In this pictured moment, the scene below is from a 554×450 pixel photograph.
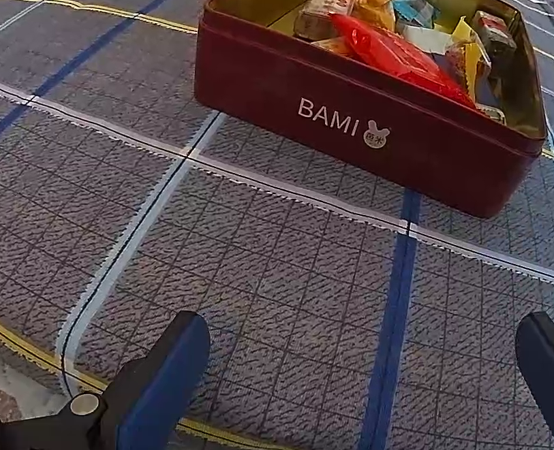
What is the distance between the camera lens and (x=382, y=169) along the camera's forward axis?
0.635 ft

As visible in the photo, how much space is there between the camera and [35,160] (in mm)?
173

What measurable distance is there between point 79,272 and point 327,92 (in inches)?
4.98

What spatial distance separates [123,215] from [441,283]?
0.433 ft

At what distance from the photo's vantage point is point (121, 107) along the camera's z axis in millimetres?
202

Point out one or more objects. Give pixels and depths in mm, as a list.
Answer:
- plaid-covered counter (94,161): 177 mm
- red tin (366,120): 178 mm

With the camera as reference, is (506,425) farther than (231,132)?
No

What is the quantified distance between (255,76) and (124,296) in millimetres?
113

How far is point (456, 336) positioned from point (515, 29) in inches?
11.27

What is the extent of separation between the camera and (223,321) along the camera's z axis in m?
0.14

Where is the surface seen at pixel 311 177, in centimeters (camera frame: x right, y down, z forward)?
(1.6, -2.2, 19.0)

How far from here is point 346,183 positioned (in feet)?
0.63

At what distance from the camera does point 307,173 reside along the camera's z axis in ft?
0.63

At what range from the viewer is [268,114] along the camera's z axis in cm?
19.9

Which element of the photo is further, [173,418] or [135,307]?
[135,307]

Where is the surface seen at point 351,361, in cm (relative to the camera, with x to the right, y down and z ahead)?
(2.4, 4.7, 13.7)

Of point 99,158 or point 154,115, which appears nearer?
point 99,158

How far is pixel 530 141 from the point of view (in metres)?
0.15
